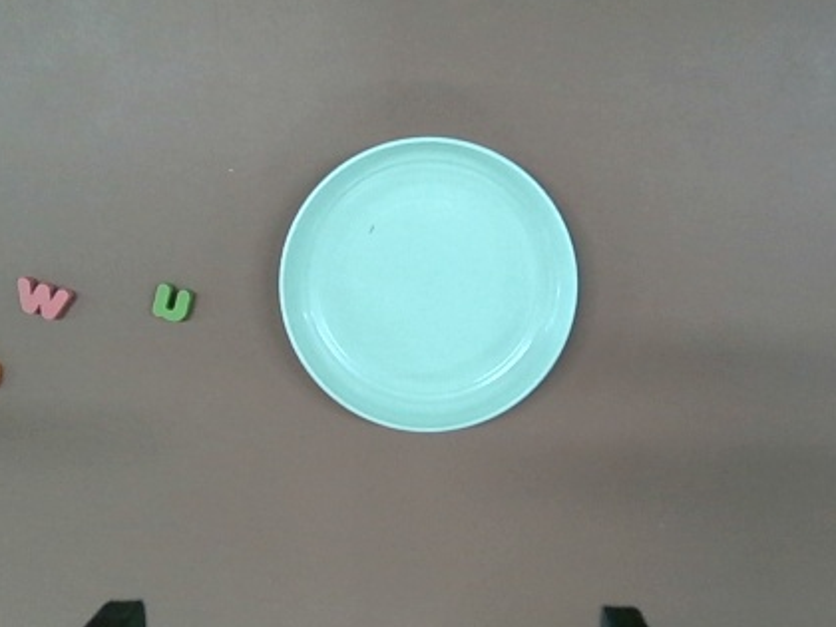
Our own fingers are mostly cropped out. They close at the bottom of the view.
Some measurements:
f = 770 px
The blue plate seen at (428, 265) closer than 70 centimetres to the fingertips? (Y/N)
Y
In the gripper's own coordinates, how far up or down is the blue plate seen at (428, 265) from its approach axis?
7.0 centimetres up
